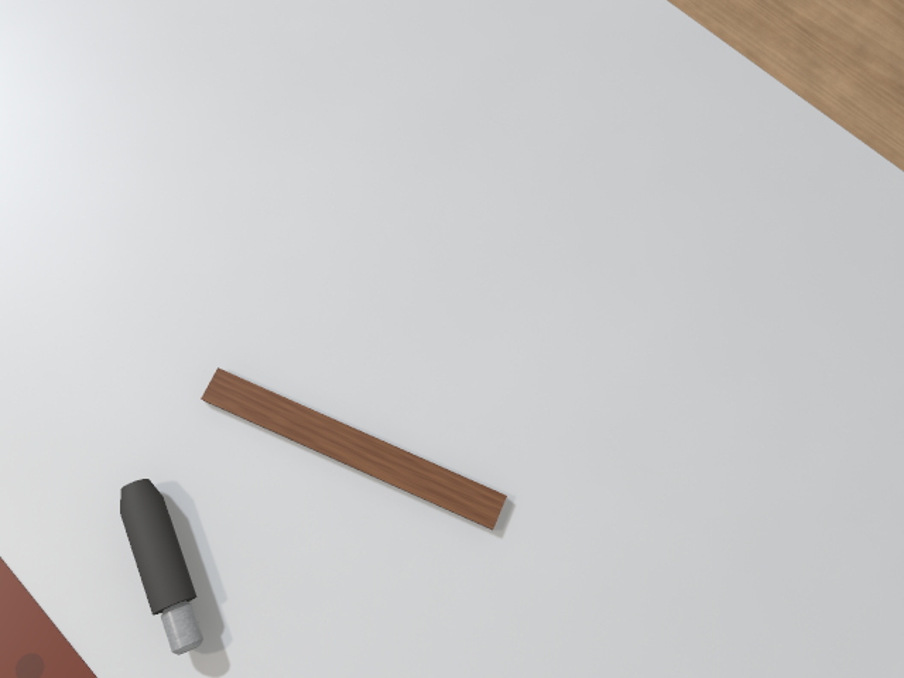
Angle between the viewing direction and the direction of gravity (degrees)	17
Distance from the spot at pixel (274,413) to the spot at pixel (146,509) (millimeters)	49
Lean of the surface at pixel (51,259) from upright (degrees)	90
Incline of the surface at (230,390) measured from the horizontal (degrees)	0
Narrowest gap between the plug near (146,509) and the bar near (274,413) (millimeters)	30
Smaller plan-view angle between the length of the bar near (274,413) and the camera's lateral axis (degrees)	24
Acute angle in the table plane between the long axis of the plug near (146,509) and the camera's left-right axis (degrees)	66
